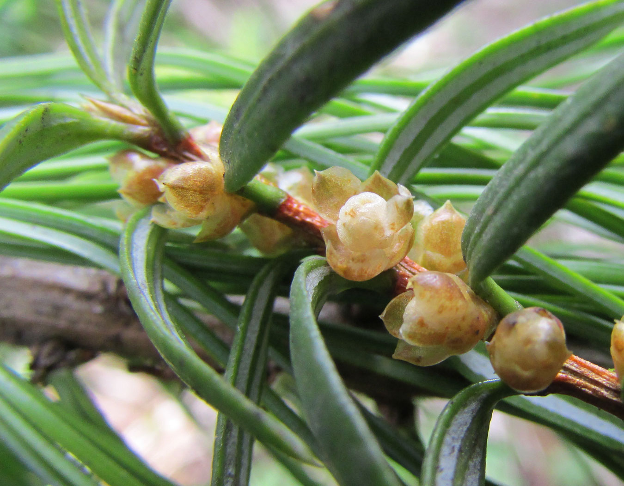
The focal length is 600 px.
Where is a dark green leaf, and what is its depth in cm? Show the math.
Location: (178, 347)
Edge pixels: (121, 239), (303, 459)
Apparent span = √((303 - 121)² + (459 - 239)²) = 286 px
Real span ≈ 1.4 cm
Depth = focal length × real span / apparent span = 600 × 1.4 / 286 = 2.9 cm
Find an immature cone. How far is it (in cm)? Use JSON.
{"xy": [437, 318], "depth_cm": 3.3}
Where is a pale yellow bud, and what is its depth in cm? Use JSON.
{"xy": [363, 222], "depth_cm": 3.5}
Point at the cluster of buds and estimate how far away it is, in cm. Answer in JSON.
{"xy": [183, 188], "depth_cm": 3.7}
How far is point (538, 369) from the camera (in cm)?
3.1
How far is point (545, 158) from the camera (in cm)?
2.8
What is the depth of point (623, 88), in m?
0.026
